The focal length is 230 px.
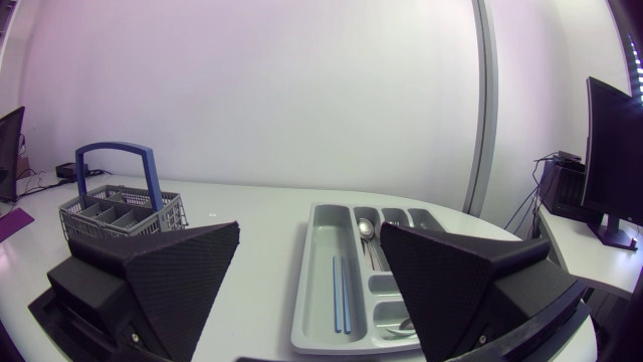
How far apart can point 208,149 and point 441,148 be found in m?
0.897

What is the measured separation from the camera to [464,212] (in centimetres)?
63.6

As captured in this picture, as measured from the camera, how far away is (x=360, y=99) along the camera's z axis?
2.490 ft

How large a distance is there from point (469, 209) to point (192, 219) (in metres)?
0.825

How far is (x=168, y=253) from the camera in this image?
0.188ft

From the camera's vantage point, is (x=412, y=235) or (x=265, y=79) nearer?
(x=412, y=235)

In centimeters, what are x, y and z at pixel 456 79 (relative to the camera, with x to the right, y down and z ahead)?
(58.5, -36.3, 74.1)

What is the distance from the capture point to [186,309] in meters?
0.063

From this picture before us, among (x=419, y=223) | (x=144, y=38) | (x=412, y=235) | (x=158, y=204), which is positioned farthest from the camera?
(x=144, y=38)

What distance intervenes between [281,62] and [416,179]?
66.2 cm

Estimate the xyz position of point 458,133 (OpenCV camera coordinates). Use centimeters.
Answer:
(59.9, -14.8, 79.0)

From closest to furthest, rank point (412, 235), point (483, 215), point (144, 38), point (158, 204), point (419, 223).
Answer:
point (412, 235)
point (158, 204)
point (419, 223)
point (144, 38)
point (483, 215)

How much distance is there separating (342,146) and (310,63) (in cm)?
30.9

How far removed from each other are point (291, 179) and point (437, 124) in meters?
0.600

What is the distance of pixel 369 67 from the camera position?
0.733 metres

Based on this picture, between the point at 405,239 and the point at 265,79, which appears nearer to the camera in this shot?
the point at 405,239

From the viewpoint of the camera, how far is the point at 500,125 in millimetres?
762

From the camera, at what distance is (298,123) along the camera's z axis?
772mm

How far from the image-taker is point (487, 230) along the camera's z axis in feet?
1.564

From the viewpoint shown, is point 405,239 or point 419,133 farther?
point 419,133

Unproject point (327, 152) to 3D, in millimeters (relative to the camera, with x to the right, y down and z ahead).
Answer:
(52, -60, 798)

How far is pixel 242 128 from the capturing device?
0.769 metres

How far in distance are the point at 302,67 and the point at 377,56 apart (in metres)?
0.269
